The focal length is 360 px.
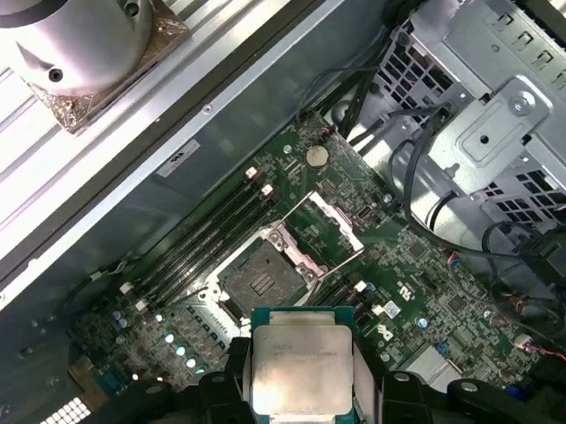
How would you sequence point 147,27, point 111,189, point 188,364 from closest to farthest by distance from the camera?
point 111,189
point 188,364
point 147,27

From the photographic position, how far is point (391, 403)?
97mm

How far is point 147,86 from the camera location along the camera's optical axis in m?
0.36

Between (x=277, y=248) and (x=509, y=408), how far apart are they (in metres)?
0.23

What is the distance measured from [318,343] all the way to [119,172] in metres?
0.12

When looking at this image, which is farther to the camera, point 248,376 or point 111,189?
point 111,189

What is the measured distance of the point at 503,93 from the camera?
0.801ft

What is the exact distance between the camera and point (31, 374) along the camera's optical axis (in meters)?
0.23

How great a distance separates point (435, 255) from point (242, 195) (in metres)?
0.18

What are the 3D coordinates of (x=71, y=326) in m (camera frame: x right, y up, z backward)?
(-0.191, -0.104, -0.316)

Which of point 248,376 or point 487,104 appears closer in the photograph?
point 248,376

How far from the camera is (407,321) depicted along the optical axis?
1.028 ft

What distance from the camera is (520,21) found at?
0.25m

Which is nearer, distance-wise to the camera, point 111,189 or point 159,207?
point 111,189

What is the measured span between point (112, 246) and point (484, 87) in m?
0.29

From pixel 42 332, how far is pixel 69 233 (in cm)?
13.3

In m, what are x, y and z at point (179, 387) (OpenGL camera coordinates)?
(-0.092, -0.156, -0.311)

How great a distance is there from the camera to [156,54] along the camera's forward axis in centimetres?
34.8

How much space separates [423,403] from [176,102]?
16.2 centimetres

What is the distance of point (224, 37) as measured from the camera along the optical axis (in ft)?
1.18

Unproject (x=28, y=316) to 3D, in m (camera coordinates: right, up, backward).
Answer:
(-0.173, -0.071, -0.237)

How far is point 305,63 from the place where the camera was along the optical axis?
0.24 meters

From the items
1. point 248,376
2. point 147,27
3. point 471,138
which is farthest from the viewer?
point 147,27
